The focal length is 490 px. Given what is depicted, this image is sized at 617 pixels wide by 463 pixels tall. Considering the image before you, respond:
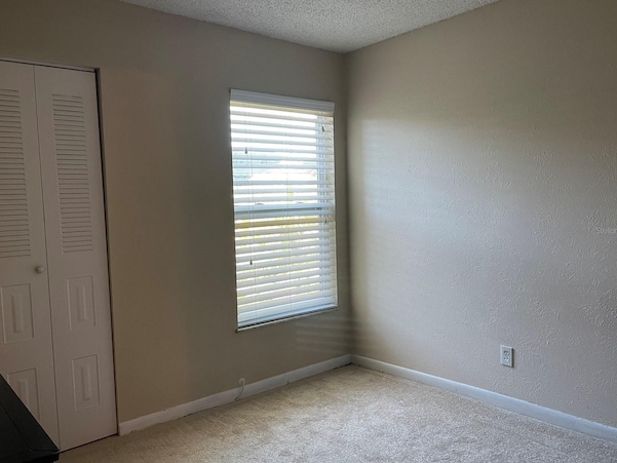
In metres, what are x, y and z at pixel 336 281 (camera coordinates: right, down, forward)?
(0.22, 0.40, 3.89)

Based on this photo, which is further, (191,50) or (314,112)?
(314,112)

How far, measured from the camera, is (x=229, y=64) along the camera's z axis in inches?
126

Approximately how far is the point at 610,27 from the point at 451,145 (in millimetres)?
1046

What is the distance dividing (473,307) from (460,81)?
4.73 feet

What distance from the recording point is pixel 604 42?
2.51 m

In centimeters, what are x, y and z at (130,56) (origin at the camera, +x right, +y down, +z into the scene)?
(-101, -99, 279)

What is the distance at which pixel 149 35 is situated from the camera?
2861 mm

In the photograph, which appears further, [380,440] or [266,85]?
[266,85]

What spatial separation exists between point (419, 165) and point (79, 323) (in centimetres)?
234

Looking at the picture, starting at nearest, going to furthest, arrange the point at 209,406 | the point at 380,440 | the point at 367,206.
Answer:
the point at 380,440 < the point at 209,406 < the point at 367,206

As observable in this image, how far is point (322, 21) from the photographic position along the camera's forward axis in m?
3.12

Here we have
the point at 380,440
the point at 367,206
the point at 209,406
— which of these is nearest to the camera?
the point at 380,440

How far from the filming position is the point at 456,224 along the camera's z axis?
3216mm

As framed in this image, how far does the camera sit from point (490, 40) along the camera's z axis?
9.73 feet

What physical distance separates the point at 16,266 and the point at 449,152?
8.51 feet

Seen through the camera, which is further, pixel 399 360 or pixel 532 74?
pixel 399 360

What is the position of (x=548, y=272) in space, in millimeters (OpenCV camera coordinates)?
(1357, 232, 2795)

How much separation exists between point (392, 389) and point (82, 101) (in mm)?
2637

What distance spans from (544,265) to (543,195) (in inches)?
15.6

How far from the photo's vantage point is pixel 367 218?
12.4ft

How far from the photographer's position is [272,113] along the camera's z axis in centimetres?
345

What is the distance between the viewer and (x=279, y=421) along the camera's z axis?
293 centimetres
